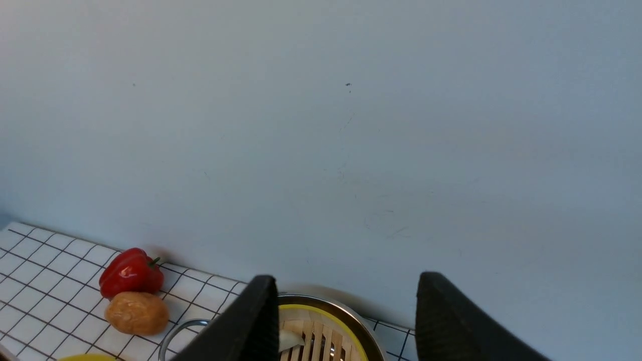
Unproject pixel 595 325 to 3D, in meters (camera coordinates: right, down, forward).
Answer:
(0.314, 0.162, 0.542)

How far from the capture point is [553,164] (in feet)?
1.414

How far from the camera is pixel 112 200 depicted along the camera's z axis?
0.739 meters

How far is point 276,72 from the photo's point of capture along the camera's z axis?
469 millimetres

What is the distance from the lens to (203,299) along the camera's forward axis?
743 mm

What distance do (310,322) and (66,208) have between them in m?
0.517

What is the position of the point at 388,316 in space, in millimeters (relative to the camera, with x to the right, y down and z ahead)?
(87, 192, 685)

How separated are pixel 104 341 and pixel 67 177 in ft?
0.880

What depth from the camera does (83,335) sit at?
70.9cm

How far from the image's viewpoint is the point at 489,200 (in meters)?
0.482

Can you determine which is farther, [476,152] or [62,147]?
[62,147]

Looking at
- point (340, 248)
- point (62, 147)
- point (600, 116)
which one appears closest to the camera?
point (600, 116)

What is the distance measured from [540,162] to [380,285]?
293 millimetres

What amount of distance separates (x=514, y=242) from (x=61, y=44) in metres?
0.577

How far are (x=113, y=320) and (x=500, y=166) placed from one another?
23.12 inches

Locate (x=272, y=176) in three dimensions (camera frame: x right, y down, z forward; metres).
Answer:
(-0.073, -0.016, 0.570)

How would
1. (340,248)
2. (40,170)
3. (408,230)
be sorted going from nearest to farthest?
1. (408,230)
2. (340,248)
3. (40,170)

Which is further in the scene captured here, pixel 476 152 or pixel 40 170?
pixel 40 170

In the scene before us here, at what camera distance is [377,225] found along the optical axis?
22.20 inches

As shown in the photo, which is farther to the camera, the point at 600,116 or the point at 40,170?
the point at 40,170

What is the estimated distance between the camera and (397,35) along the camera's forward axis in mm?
402

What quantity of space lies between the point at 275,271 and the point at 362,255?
16.9 centimetres

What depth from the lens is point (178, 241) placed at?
75.6 centimetres
